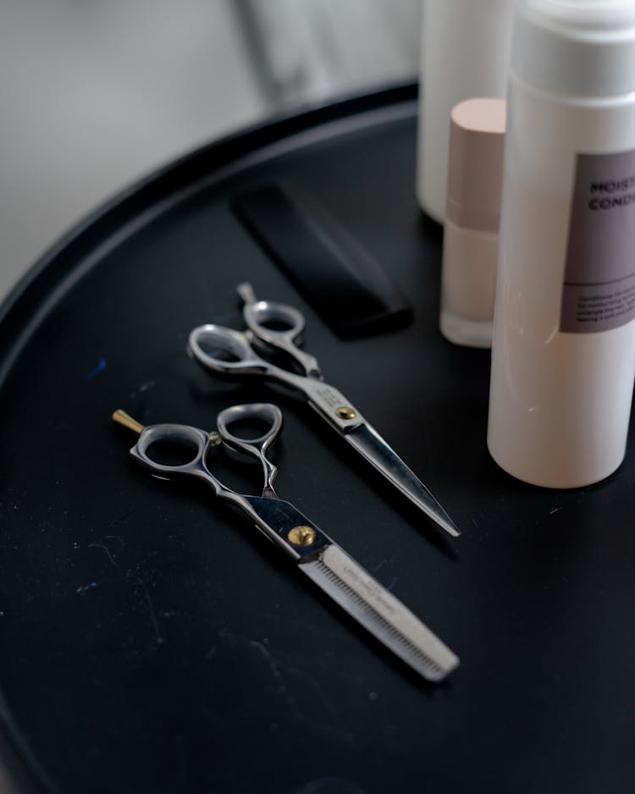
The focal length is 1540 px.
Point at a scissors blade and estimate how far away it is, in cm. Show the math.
Pixel: (379, 613)
Edges: (313, 559), (449, 672)
Apparent size = √((449 - 313)² + (672 - 559)²) = 177 px
Physical size ≈ 5.7 cm
Depth = focal length · physical size / apparent size = 1540 · 5.7 / 177 = 49.6 cm
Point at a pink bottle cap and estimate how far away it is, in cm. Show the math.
Pixel: (476, 164)
Edges: (472, 228), (479, 98)
Apparent size = √((479 - 472)² + (228 - 98)²) = 130 px
Physical size ≈ 4.8 cm
Depth = focal length · physical size / apparent size = 1540 · 4.8 / 130 = 56.9 cm
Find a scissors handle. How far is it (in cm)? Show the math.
Pixel: (234, 355)
Edges: (190, 336), (301, 384)
Apparent size = √((301 - 190)² + (384 - 336)²) = 121 px
Physical size ≈ 4.7 cm
Depth = focal length · physical size / apparent size = 1540 · 4.7 / 121 = 59.8 cm
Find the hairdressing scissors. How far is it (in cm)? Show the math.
Pixel: (295, 532)
Edges: (118, 410), (448, 672)
Apparent size = √((448 - 118)² + (672 - 410)²) = 421 px
Physical size ≈ 14.1 cm
Depth = focal length · physical size / apparent size = 1540 · 14.1 / 421 = 51.6 cm
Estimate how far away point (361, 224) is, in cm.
69.0
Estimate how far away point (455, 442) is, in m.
0.57
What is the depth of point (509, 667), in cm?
48.8
